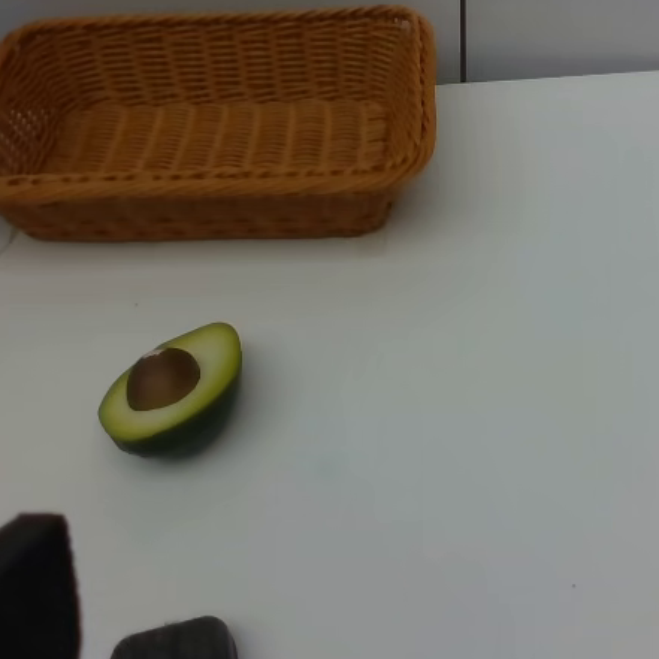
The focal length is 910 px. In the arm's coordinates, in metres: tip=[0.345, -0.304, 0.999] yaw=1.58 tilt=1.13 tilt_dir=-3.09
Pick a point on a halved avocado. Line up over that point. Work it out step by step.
Halved avocado: pixel (168, 405)
Where the gripper would land: below the image
Error right in the image ~ -0.118 m
Error up in the image ~ 0.203 m
Image right, in the arm's axes = (cos(yaw), sin(yaw)) = (cos(1.58), sin(1.58)) = (-0.009, 1.000)
Image up, in the arm's axes = (-sin(yaw), cos(yaw)) = (-1.000, -0.009)
Move = error right * image right + error up * image up = -0.118 * (-0.009, 1.000) + 0.203 * (-1.000, -0.009) = (-0.202, -0.120) m
Target = tip + move = (0.345, -0.304) + (-0.202, -0.120) = (0.143, -0.424) m
Distance to move = sqrt((-0.202)**2 + (-0.120)**2) = 0.235 m
Lined up already (within 0.02 m)? 0.235 >= 0.02, so no
